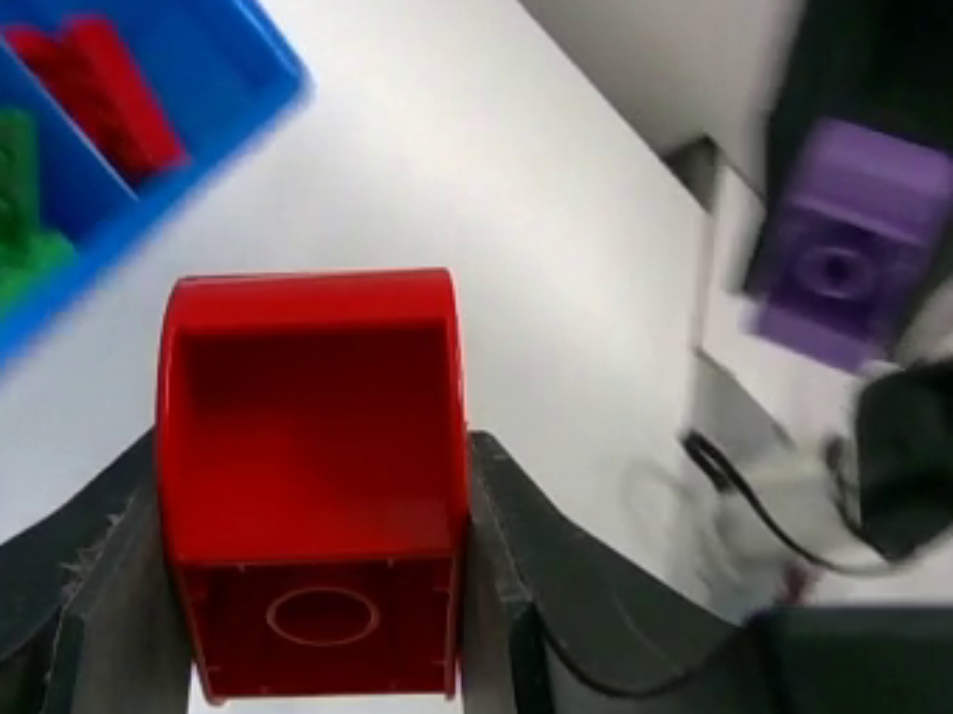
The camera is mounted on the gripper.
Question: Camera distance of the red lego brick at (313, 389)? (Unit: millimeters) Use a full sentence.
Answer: In this image, the depth of the red lego brick at (313, 389) is roughly 126 mm.

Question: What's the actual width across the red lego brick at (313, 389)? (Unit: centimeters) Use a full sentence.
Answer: The breadth of the red lego brick at (313, 389) is about 3.3 cm.

